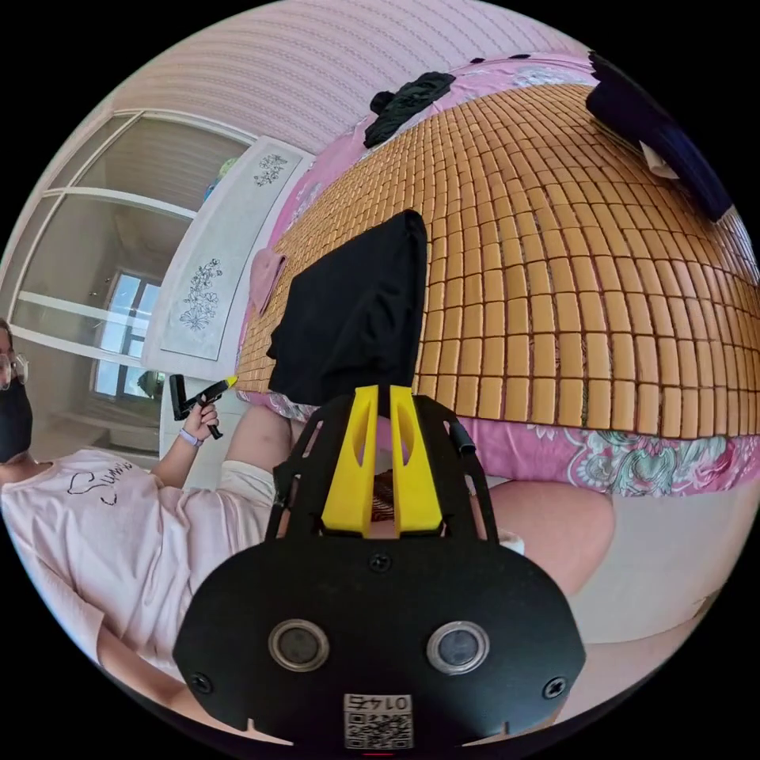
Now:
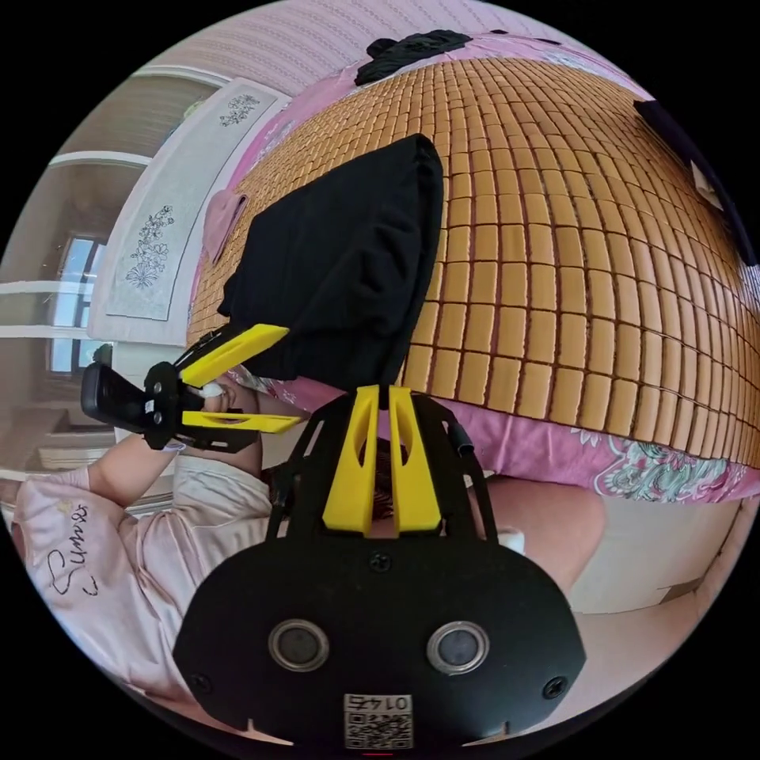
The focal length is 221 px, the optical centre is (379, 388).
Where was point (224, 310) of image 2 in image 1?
[271, 354]
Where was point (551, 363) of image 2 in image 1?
[527, 376]
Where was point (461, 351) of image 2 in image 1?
[456, 375]
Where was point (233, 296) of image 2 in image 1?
[278, 344]
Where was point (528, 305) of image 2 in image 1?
[504, 333]
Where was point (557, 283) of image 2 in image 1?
[527, 310]
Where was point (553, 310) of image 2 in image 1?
[525, 333]
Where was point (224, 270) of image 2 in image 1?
[270, 320]
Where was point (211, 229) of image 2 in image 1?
[257, 283]
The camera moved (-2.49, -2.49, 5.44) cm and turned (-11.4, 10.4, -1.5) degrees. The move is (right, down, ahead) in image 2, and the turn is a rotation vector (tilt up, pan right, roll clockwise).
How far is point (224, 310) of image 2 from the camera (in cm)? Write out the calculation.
Same point in image 1: (271, 354)
Lens distortion: too large to triangulate
Depth by eye ≈ 33.8 cm
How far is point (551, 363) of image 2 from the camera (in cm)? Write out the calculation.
Same point in image 1: (527, 376)
Lens distortion: too large to triangulate
Depth by eye ≈ 12.6 cm
